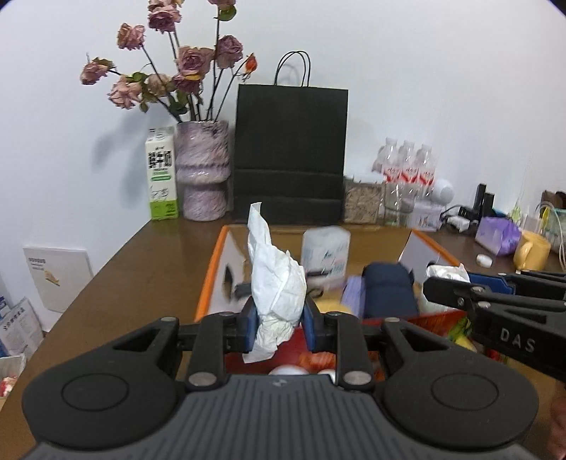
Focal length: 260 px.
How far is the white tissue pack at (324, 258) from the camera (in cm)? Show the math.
Actual span: about 9.2 cm
Opposite edges: (322, 290), (327, 226)
Apparent span = sqrt((327 - 322)^2 + (290 - 226)^2) = 64 px
Depth = focal length * actual span / apparent span = 260 * 9.2 / 64 = 37.4 cm
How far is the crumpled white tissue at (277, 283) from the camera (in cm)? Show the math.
Actual span: about 3.0 cm
Opposite edges: (251, 283), (306, 285)
Apparent span = sqrt((306 - 251)^2 + (285 - 283)^2) = 55 px
Depth = focal length * actual span / apparent span = 260 * 3.0 / 55 = 14.2 cm
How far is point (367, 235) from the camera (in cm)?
43.8
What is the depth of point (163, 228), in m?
0.590
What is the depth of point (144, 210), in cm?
73.3
